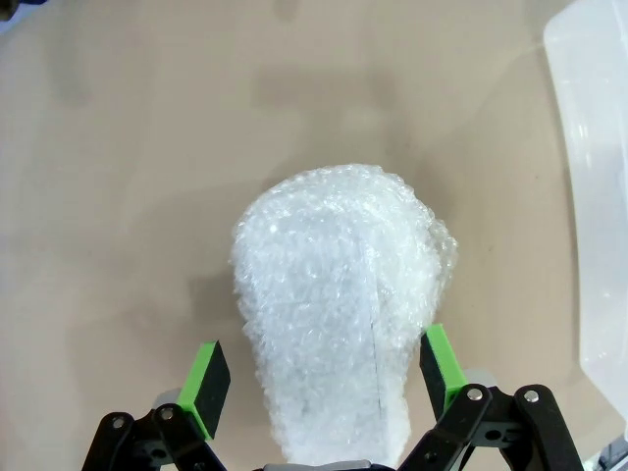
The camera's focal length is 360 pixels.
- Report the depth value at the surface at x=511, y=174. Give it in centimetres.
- 20.4 centimetres
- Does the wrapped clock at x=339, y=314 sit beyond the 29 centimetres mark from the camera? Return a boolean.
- false
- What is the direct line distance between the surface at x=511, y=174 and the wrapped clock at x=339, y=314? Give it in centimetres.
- 16.1 centimetres
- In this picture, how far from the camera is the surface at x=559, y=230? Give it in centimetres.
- 21.5 centimetres
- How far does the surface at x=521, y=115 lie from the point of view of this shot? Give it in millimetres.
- 196 millimetres
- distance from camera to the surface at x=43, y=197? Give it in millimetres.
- 180 millimetres
